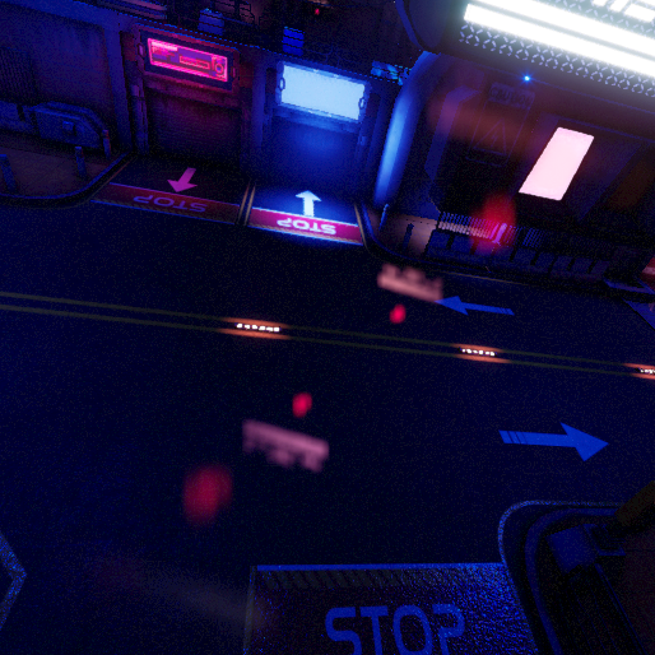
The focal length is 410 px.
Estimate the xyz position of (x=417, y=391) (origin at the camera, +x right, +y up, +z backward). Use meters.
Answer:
(2.22, -1.60, -9.76)

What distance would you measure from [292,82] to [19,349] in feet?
46.0

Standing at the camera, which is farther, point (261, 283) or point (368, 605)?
point (261, 283)

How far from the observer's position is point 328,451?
7938 mm

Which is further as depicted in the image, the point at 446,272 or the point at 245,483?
the point at 446,272

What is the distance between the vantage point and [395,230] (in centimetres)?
1726

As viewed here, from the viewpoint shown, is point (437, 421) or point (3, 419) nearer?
point (3, 419)

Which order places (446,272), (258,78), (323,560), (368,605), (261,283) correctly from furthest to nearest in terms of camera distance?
(258,78) > (446,272) > (261,283) > (323,560) > (368,605)

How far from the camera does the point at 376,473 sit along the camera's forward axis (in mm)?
7705

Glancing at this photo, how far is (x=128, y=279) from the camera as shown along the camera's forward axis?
37.4 feet

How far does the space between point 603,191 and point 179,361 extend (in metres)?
8.60

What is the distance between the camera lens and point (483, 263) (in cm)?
1578

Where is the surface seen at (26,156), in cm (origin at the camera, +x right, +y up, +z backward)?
(-1084, 613, -1609)

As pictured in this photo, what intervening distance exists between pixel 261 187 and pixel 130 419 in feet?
43.9

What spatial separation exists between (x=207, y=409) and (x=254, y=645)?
4.24m

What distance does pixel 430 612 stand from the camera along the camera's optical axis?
5850 millimetres

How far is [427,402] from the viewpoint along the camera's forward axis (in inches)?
375

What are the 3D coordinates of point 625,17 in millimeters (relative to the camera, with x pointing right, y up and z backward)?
(1533, 1586, -2091)

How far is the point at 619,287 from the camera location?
16317 millimetres

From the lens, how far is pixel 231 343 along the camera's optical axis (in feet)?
33.0

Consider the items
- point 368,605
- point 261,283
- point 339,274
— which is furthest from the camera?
point 339,274

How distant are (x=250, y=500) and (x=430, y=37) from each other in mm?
6759

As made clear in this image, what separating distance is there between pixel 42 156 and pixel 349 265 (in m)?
12.2
